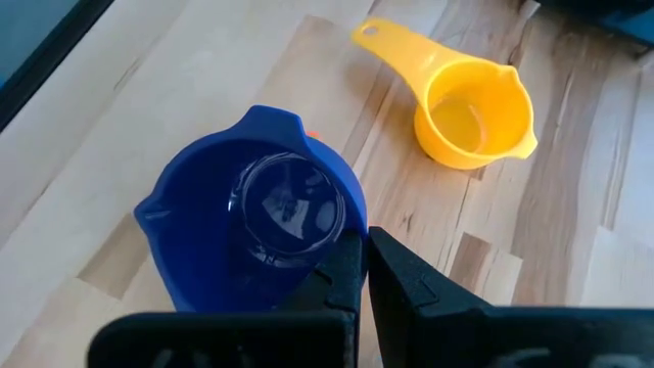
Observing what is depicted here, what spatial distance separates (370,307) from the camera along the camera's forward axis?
210 millimetres

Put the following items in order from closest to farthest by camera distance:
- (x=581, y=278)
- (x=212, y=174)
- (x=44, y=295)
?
1. (x=212, y=174)
2. (x=44, y=295)
3. (x=581, y=278)

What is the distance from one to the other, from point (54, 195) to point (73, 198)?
12 mm

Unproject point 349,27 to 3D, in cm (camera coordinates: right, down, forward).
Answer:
(1.3, -12.9, 26.9)

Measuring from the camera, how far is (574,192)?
0.790ft

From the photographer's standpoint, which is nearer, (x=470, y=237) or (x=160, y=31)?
(x=470, y=237)

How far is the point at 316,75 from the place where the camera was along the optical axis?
0.834 feet

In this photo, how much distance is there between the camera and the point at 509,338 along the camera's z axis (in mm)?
35

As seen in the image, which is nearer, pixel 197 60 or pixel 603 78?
pixel 197 60

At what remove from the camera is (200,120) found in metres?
0.24

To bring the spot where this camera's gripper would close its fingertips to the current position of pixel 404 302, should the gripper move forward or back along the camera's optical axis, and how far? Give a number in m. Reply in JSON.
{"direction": "back", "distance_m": 0.044}

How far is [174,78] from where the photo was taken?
24.6cm

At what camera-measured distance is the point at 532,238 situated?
0.23 meters

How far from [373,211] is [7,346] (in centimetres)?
23.1

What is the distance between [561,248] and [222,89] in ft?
0.88

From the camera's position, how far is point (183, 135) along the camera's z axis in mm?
233

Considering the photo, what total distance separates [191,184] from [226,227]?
2.5cm

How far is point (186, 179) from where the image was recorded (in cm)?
11.9

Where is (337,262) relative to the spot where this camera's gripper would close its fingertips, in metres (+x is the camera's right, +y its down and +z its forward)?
(-0.010, 0.000, -0.031)

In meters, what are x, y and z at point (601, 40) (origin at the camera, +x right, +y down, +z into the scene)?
(0.230, -0.125, 0.282)

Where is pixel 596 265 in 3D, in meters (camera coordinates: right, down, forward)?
(0.182, 0.055, 0.227)

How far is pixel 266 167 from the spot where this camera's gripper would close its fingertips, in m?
0.05

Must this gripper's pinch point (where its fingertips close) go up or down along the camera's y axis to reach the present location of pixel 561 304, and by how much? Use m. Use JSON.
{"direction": "down", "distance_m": 0.061}

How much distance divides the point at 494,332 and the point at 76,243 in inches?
9.87

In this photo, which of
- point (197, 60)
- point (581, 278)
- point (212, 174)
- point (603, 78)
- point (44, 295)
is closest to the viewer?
point (212, 174)

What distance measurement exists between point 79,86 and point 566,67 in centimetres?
38.1
